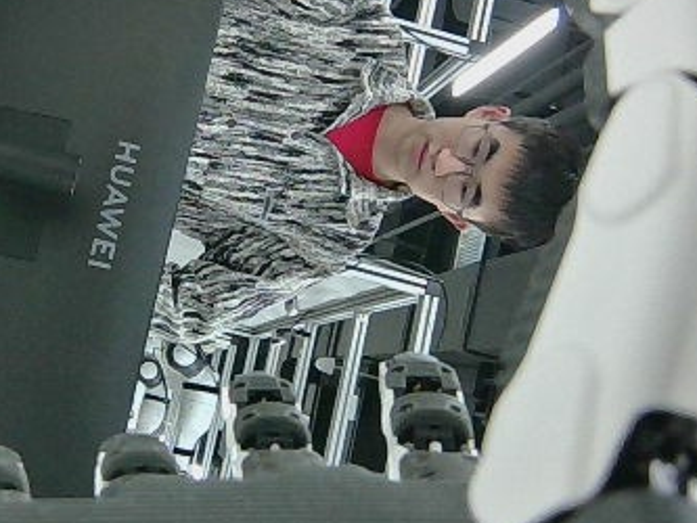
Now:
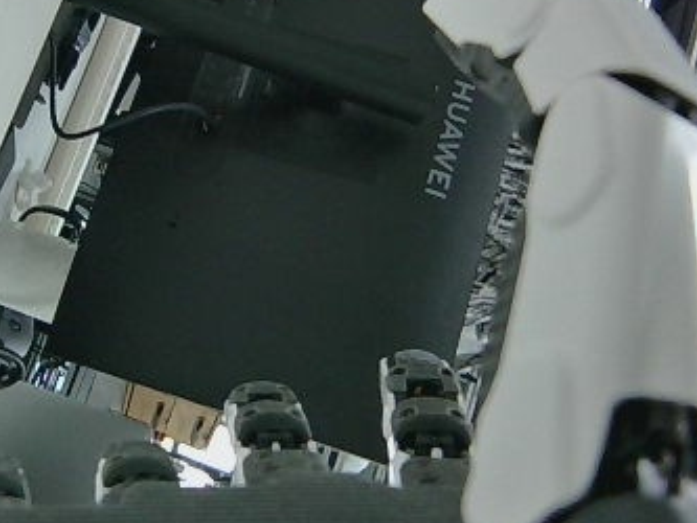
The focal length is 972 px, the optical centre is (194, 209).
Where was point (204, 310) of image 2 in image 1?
out of view
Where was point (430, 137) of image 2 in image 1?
[93, 204]
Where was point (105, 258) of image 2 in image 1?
out of view
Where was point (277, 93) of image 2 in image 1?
out of view
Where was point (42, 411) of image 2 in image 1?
out of view
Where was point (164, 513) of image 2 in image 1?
on the gripper
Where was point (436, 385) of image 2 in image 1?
on the gripper
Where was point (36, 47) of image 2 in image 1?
out of view
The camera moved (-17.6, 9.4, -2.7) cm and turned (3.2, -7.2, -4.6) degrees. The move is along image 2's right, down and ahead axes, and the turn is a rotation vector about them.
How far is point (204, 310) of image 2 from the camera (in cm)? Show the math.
Match in image 1: out of view, so can't triangulate
Depth ≈ 76.3 cm
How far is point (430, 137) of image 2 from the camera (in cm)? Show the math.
Match in image 1: (93, 204)
Lens distortion: small
With the camera's turn undone = (93, 204) rotated by (-3.2, 7.2, 4.6) degrees = (214, 255)
Parallax in x = 214 − 430 = -216 px
Pixels from centre = 214 − 194 = 20 px
Depth = (focal length × move right − pixels from centre × move ahead) ÷ parallax = (972 × (-17.6) − 20 × (-2.7)) ÷ (-216) = (-17107.2 − (-54)) ÷ (-216) = -17053.2 ÷ (-216) = 79.0 cm
